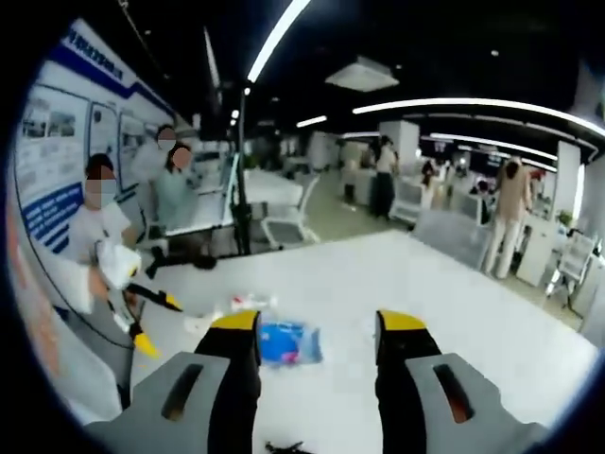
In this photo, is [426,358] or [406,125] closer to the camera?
[426,358]

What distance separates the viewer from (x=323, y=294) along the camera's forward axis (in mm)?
567

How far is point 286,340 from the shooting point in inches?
14.52

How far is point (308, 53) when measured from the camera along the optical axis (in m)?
2.317

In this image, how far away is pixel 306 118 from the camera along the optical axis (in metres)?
4.260

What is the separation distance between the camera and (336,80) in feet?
9.129

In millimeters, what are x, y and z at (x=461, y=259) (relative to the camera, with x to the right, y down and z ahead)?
(721, 188, 772)

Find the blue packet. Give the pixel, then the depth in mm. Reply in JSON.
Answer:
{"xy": [288, 342], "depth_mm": 364}

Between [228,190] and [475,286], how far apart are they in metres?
0.983

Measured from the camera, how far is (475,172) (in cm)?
230.6

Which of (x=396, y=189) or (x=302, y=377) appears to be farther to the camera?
(x=396, y=189)

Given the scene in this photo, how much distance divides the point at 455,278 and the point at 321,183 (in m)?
4.275

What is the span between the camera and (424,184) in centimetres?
222.8

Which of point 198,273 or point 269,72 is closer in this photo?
point 198,273

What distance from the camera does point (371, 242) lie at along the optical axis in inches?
36.42

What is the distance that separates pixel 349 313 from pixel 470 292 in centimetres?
46.3

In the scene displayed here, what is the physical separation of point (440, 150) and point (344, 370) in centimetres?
347.3

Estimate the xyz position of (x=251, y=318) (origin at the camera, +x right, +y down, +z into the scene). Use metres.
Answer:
(-0.032, 0.051, 0.092)
